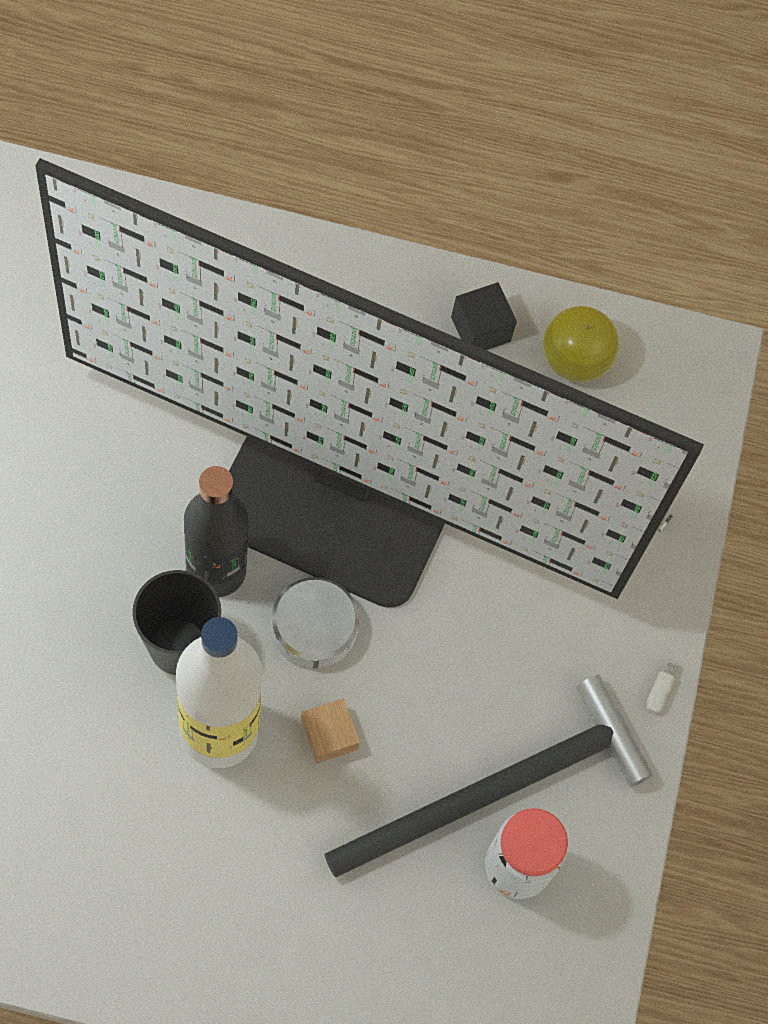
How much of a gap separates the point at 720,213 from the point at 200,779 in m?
1.477

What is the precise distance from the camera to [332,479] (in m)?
2.028

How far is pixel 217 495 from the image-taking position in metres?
1.801

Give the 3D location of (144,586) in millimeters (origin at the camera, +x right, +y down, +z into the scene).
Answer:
(-223, 69, 1894)

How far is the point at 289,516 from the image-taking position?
2036mm

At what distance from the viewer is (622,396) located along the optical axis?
2.123 meters

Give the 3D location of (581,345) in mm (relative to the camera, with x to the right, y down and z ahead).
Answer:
(200, -169, 2063)

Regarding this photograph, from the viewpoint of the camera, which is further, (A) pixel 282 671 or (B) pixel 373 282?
(B) pixel 373 282

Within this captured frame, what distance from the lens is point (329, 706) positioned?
1948 millimetres

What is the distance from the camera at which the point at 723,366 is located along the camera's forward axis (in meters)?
2.145

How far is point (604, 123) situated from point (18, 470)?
1376 millimetres

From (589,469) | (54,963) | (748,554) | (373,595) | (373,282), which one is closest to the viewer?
(589,469)

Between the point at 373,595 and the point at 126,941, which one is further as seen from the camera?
the point at 373,595

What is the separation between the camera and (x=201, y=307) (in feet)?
5.837

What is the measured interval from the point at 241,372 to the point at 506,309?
35.4 cm

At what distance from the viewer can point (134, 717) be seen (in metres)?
1.960

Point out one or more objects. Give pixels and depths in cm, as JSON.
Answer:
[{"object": "bottle", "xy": [219, 696], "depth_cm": 175.6}, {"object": "monitor", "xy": [353, 407], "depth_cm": 183.0}]

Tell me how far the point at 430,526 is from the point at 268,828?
34.4 cm
